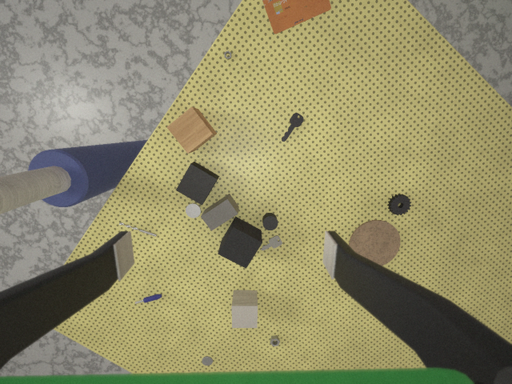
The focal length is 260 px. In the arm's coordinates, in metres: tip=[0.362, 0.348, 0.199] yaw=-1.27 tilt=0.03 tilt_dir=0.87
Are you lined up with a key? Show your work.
Key: pixel (294, 124)
Going straight down, the gripper lands at: (243, 171)
Error right in the image ≈ 0.077 m
Error up in the image ≈ 0.073 m
Image right, in the arm's axes = (cos(yaw), sin(yaw)) = (cos(-1.27), sin(-1.27)) = (0.296, -0.955)
Image up, in the arm's axes = (-sin(yaw), cos(yaw)) = (0.955, 0.296)
Move = error right * image right + error up * image up = 0.077 * (0.296, -0.955) + 0.073 * (0.955, 0.296) = (0.093, -0.052) m
Goal = tip + move = (0.362, 0.348) + (0.093, -0.052) = (0.455, 0.296) m
Length of the move = sqrt(0.093^2 + (-0.052)^2) = 0.107 m
Lined up (within 0.02 m)? 0.107 >= 0.02, so no
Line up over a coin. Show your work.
Coin: pixel (193, 210)
Going straight down, the gripper lands at: (243, 171)
Error right in the image ≈ -0.082 m
Error up in the image ≈ -0.066 m
Image right, in the arm's axes = (cos(yaw), sin(yaw)) = (cos(-1.27), sin(-1.27)) = (0.296, -0.955)
Image up, in the arm's axes = (-sin(yaw), cos(yaw)) = (0.955, 0.296)
Move = error right * image right + error up * image up = -0.082 * (0.296, -0.955) + (-0.066) * (0.955, 0.296) = (-0.087, 0.059) m
Goal = tip + move = (0.362, 0.348) + (-0.087, 0.059) = (0.275, 0.407) m
Length of the move = sqrt((-0.087)^2 + 0.059^2) = 0.105 m
Lined up to begin with (within 0.02 m)? 0.105 >= 0.02, so no
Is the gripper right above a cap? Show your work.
Cap: pixel (270, 222)
Going straight down, the gripper lands at: (243, 171)
Error right in the image ≈ 0.043 m
Error up in the image ≈ -0.078 m
Image right, in the arm's axes = (cos(yaw), sin(yaw)) = (cos(-1.27), sin(-1.27)) = (0.296, -0.955)
Image up, in the arm's axes = (-sin(yaw), cos(yaw)) = (0.955, 0.296)
Move = error right * image right + error up * image up = 0.043 * (0.296, -0.955) + (-0.078) * (0.955, 0.296) = (-0.062, -0.064) m
Goal = tip + move = (0.362, 0.348) + (-0.062, -0.064) = (0.300, 0.284) m
Length of the move = sqrt((-0.062)^2 + (-0.064)^2) = 0.089 m
Lined up (within 0.02 m)? 0.089 >= 0.02, so no
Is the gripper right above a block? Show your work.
Block: pixel (220, 212)
Going straight down, the gripper lands at: (243, 171)
Error right in the image ≈ -0.034 m
Error up in the image ≈ -0.058 m
Image right, in the arm's axes = (cos(yaw), sin(yaw)) = (cos(-1.27), sin(-1.27)) = (0.296, -0.955)
Image up, in the arm's axes = (-sin(yaw), cos(yaw)) = (0.955, 0.296)
Move = error right * image right + error up * image up = -0.034 * (0.296, -0.955) + (-0.058) * (0.955, 0.296) = (-0.065, 0.015) m
Goal = tip + move = (0.362, 0.348) + (-0.065, 0.015) = (0.297, 0.363) m
Length of the move = sqrt((-0.065)^2 + 0.015^2) = 0.067 m
Lined up (within 0.02 m)? 0.067 >= 0.02, so no
